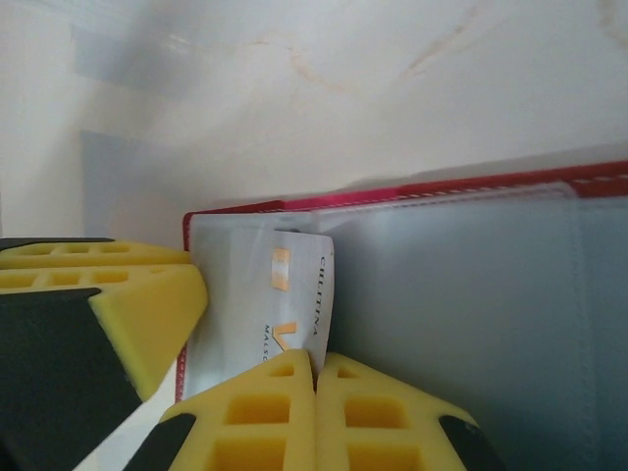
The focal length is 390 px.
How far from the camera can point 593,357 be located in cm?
6.4

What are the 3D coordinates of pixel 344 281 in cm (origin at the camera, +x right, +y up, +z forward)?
(0.9, -1.2, 10.3)

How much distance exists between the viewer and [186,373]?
0.486 feet

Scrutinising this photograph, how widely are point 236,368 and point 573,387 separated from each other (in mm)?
90

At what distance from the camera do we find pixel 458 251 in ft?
0.269

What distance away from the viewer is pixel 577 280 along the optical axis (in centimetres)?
6.7

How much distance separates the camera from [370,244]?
0.098 meters

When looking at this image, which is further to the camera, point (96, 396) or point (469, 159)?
point (96, 396)

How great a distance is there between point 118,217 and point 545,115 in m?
0.216

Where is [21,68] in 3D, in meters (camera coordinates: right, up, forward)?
(-0.328, 0.188, 0.430)

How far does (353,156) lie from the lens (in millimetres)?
102

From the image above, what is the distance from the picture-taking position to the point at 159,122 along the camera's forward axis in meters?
0.182

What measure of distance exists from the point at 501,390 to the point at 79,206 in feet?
0.947

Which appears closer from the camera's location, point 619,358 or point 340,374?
point 619,358

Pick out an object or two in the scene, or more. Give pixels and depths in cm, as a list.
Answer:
- pale credit card (300,286): 9.7 cm

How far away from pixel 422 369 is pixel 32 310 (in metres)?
0.093

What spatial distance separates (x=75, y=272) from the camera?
11.3 centimetres

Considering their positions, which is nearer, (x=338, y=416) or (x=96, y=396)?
(x=338, y=416)
